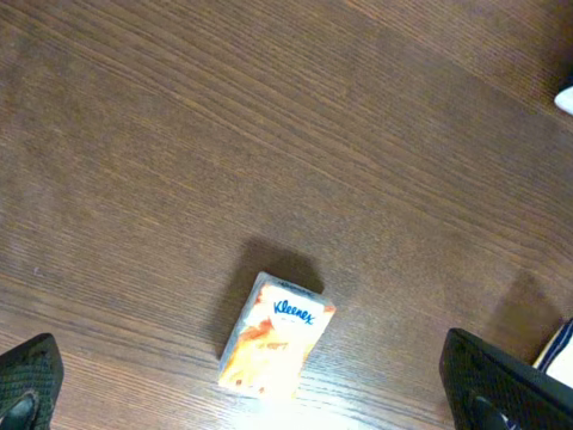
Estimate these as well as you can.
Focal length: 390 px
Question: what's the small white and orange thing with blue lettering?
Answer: Kleenex tissue pack

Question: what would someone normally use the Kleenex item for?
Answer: It holds tissues for wiping your nose, face or hands.

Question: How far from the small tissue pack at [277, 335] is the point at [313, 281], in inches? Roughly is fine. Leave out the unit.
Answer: 2

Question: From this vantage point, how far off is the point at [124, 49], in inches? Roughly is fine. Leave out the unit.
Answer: 9

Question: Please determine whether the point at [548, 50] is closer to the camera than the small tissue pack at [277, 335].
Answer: No.

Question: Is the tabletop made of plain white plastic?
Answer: No, the surface is brown with a wood grain.

